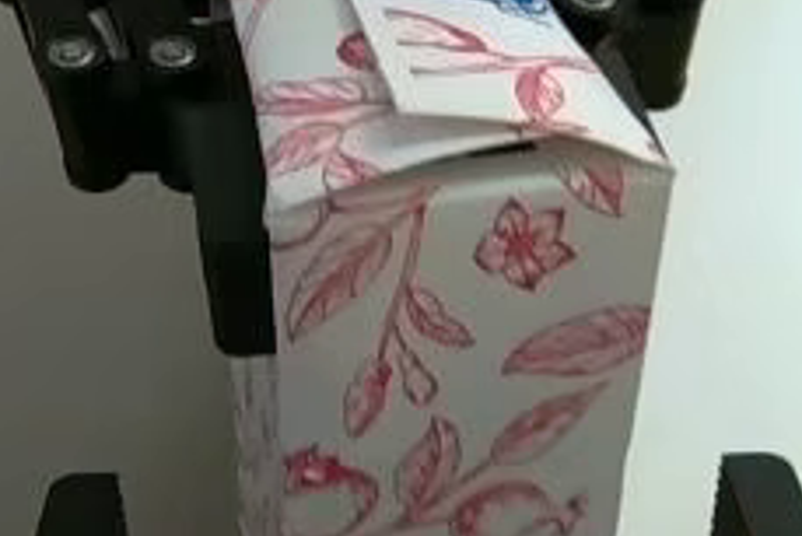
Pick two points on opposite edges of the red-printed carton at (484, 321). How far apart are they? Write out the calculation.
True span ≈ 3.3 cm
Edges: (277, 334), (648, 312)
Span in the image = √((648 - 277)² + (334 - 312)²) = 372 px
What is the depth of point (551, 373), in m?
0.124
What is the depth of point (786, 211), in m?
0.561
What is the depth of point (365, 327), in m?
0.117
